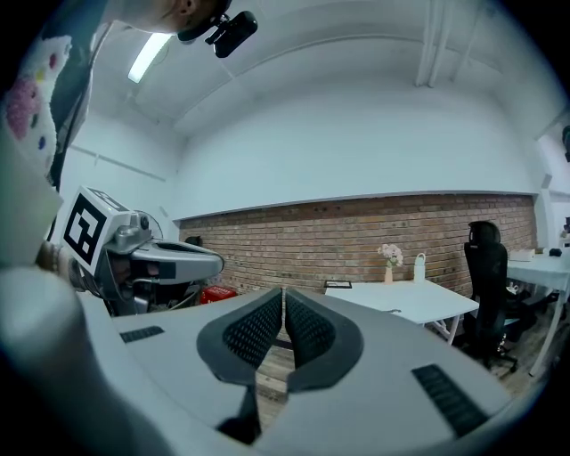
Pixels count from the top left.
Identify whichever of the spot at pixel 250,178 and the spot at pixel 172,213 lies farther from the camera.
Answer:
The spot at pixel 172,213
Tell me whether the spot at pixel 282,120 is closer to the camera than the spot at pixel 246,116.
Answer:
Yes
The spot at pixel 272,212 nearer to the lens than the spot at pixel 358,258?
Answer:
No
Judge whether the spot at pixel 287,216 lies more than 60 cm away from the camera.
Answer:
Yes
